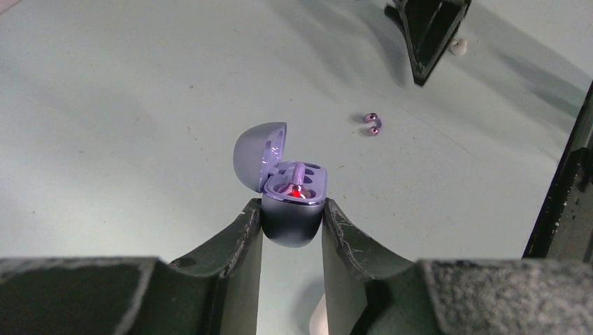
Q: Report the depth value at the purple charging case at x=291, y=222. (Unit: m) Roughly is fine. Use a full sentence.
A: From the viewpoint of this photo, the purple charging case at x=291, y=222 is 0.11 metres away.
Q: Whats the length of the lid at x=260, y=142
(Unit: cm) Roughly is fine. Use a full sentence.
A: The span of the lid at x=260, y=142 along its longest direction is 3 centimetres.
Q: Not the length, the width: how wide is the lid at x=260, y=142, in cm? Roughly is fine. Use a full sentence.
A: The width of the lid at x=260, y=142 is 2 centimetres.
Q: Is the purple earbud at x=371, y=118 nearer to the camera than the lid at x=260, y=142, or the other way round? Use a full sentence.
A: The nearer to the camera, of the lid at x=260, y=142 and the purple earbud at x=371, y=118, is the lid.
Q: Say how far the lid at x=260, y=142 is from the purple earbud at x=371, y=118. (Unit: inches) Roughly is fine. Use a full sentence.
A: The 3D distance between the lid at x=260, y=142 and the purple earbud at x=371, y=118 comes to 11 inches.
